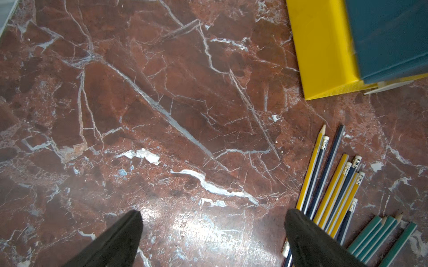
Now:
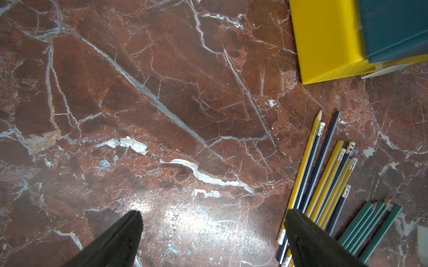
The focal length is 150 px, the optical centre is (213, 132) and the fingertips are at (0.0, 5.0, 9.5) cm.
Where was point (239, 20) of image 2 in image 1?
[244, 43]
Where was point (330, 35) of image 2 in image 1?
[328, 57]
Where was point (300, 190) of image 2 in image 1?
[305, 203]
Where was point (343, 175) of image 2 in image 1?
[350, 189]
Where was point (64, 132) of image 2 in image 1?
[90, 144]
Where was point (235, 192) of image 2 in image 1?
[239, 202]
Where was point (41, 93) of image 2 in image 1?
[73, 111]
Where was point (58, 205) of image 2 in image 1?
[82, 208]
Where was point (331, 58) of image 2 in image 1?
[330, 78]
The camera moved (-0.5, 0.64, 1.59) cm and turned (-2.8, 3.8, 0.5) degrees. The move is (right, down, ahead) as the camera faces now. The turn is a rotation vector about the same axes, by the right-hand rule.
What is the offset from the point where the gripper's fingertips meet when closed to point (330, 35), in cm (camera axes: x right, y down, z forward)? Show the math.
Match in image 1: (328, 57)
Lens distortion: small
Without the rotation = (328, 57) rotated by (2.8, -3.8, -0.5) degrees = (315, 50)
Parallax in x = 315 - 330 = -15 px
Pixels from centre = 315 - 213 = 102 px
Depth = (focal length * move right - pixels from centre * move ahead) / parallax = (150 * (-0.5) - 102 * 1.59) / (-15) = (-75 - 162.18) / (-15) = -237.18 / (-15) = 15.8 cm
Right of the camera ≈ 12.4 cm
Down from the camera ≈ -9.7 cm
From the fingertips = (right, down, depth) - fingertips = (12.4, -9.7, 15.8) - (0.0, 5.0, 9.5) = (12.4, -14.7, 6.3) cm
Would the fingertips close on that exact spot? no
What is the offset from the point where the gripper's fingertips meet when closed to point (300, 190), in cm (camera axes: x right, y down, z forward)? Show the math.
Match in image 1: (305, 203)
Lens distortion: small
Without the rotation = (305, 203) rotated by (2.8, -3.8, -0.5) degrees = (291, 191)
Parallax in x = 291 - 300 = -9 px, too small to triangulate
Depth by eye ≈ 20.6 cm
Right of the camera ≈ 12.0 cm
Down from the camera ≈ 7.4 cm
From the fingertips = (right, down, depth) - fingertips = (12.0, 7.4, 20.6) - (0.0, 5.0, 9.5) = (12.0, 2.4, 11.1) cm
Would the fingertips close on that exact spot? no
